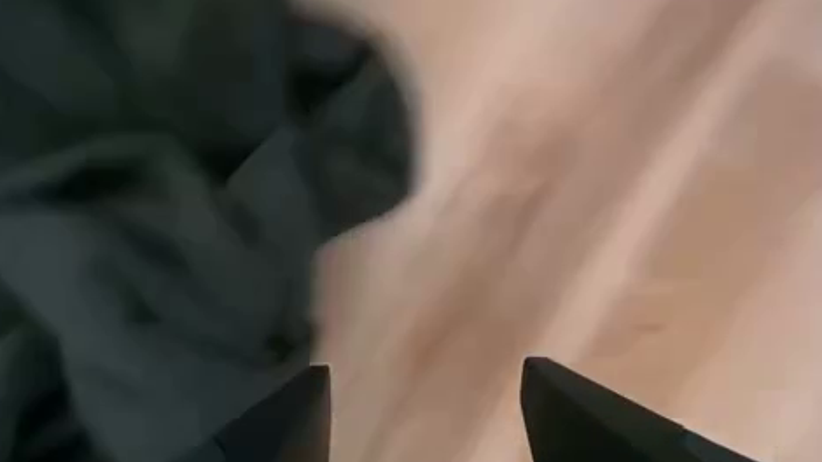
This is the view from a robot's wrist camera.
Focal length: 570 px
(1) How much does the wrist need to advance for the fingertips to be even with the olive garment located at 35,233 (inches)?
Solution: Estimated 3.0 inches.
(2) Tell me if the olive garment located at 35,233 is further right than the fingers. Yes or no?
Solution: no
